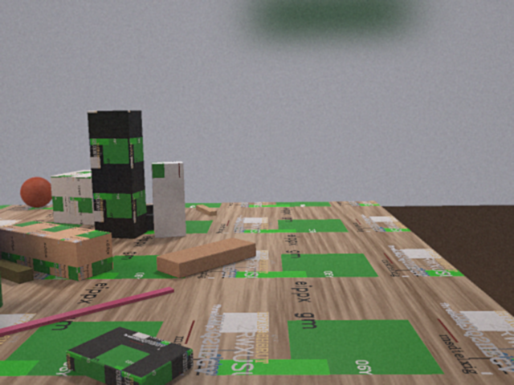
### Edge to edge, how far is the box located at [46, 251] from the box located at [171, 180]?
~13.9 centimetres

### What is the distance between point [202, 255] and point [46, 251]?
~17.8 centimetres

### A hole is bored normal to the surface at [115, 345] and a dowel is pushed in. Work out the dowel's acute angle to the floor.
~90 deg

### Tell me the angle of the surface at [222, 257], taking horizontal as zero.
~89 deg

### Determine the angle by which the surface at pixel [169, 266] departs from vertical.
~0 deg

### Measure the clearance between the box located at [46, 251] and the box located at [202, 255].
~5.3 centimetres

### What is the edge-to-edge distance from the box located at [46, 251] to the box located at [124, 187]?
~10.0 centimetres

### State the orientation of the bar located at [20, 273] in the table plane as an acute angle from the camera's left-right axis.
~37 deg

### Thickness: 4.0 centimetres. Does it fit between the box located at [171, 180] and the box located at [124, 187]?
no

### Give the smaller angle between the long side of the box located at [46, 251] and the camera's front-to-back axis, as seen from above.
~58 deg

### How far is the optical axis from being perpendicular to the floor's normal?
~9 deg

